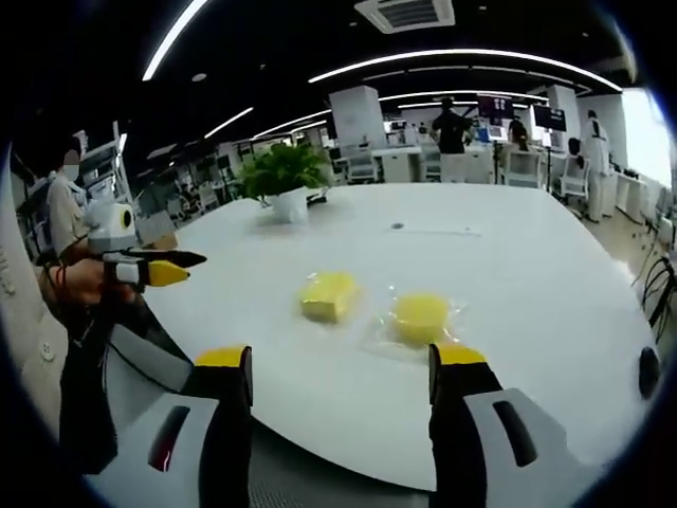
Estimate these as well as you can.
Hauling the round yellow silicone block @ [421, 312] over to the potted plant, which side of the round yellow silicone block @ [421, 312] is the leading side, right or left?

Left

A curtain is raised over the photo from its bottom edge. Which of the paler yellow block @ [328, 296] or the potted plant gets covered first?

The paler yellow block

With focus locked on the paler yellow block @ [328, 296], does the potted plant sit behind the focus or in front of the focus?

Behind the focus

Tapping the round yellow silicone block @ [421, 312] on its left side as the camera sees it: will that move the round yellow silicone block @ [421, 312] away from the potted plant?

Yes

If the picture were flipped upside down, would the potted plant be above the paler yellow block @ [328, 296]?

No

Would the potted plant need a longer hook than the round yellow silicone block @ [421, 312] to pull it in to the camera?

Yes

